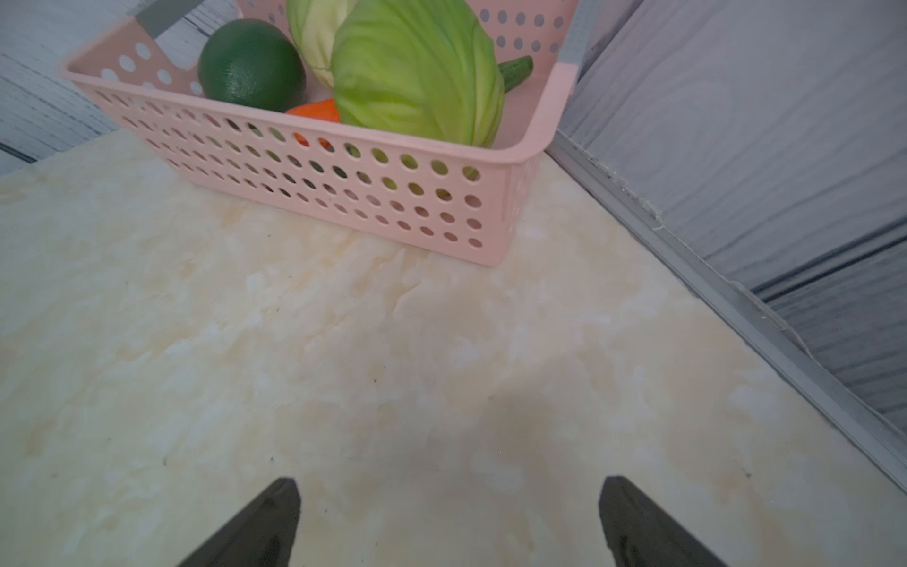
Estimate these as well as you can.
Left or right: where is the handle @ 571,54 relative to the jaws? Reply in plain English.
That's right.
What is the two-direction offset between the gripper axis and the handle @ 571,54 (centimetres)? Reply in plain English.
It's 5 centimetres right and 11 centimetres up in the gripper's frame.
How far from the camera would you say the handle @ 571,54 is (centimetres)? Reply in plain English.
The depth is 14 centimetres.
